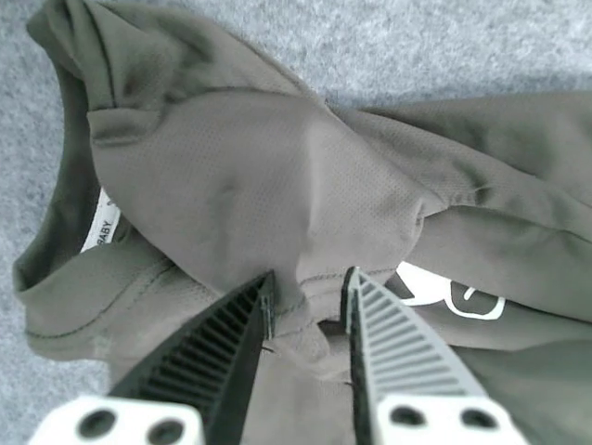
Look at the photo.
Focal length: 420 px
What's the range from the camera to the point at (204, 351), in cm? 9.5 cm
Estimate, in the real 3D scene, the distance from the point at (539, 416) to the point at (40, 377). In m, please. 0.229 m
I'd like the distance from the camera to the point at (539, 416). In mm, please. 186 mm
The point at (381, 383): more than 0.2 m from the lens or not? no
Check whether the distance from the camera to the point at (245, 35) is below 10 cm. no
